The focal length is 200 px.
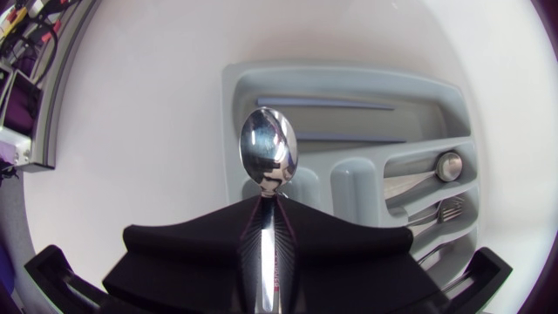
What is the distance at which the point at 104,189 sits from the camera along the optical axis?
0.471ft

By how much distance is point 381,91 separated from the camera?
206 millimetres

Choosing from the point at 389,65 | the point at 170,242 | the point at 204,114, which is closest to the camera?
the point at 170,242

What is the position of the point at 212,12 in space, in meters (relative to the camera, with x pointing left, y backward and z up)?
(0.075, -0.204, 0.172)

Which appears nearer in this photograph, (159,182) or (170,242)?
(170,242)

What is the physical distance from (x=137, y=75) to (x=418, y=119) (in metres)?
0.371

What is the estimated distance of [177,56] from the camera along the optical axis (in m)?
0.184

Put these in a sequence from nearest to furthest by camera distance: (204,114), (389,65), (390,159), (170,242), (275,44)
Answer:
1. (170,242)
2. (390,159)
3. (204,114)
4. (275,44)
5. (389,65)

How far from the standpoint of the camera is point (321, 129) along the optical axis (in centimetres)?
19.5

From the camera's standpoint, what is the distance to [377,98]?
0.706 ft

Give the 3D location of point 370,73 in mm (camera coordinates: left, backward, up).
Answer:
(-99, -170, 73)

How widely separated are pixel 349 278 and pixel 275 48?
0.223m

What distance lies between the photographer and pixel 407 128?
0.222 metres

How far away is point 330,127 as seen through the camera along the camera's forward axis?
0.198 metres

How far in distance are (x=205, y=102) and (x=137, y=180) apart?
0.100 metres

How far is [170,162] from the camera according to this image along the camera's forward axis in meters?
0.164

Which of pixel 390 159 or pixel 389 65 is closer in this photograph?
pixel 390 159

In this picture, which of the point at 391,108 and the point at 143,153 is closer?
the point at 143,153

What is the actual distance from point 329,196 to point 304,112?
0.296 feet

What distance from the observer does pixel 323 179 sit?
0.466 ft

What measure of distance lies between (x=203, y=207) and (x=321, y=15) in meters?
0.287

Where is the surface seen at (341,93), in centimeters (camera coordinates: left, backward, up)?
(-7.7, -20.3, 5.9)

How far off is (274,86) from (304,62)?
0.121ft
